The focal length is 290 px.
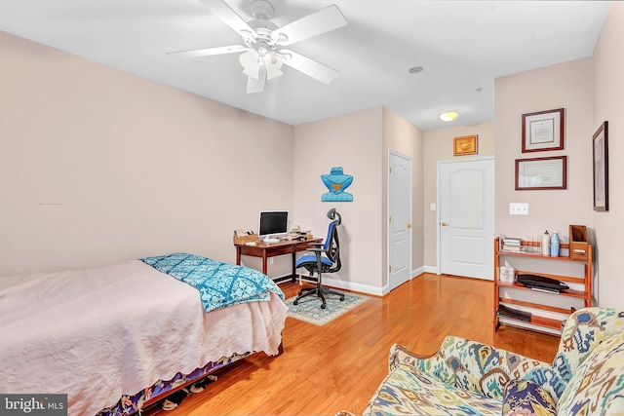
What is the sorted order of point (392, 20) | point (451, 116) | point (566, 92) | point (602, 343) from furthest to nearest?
point (451, 116), point (566, 92), point (392, 20), point (602, 343)

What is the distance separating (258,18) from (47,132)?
2.05m

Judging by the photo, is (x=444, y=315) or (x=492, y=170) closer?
(x=444, y=315)

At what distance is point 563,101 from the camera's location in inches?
103

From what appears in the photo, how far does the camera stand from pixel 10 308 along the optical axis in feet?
5.14

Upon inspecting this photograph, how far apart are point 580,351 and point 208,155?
3.63 meters

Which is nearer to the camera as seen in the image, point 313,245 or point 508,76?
point 508,76

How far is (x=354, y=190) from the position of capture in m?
4.14

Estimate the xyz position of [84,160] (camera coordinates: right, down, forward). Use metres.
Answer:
(-2.08, -0.44, 2.66)

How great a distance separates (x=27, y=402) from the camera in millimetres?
1308

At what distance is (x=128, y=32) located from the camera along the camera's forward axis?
2.23 meters

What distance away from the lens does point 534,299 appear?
9.14ft

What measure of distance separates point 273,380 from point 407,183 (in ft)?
11.6

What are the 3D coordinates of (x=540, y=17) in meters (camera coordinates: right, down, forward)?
(1.58, -1.32, 2.00)

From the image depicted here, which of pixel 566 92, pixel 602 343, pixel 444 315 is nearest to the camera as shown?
pixel 602 343

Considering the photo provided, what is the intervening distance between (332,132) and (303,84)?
4.17ft

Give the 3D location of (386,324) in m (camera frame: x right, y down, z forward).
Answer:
(0.77, 1.21, 2.99)

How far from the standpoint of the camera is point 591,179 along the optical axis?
2486mm

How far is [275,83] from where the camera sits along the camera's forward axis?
3.14 m

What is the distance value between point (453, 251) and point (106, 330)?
484 centimetres

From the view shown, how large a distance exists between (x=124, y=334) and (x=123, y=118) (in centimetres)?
223

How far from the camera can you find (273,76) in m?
2.19

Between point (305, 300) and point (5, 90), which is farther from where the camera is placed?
point (305, 300)
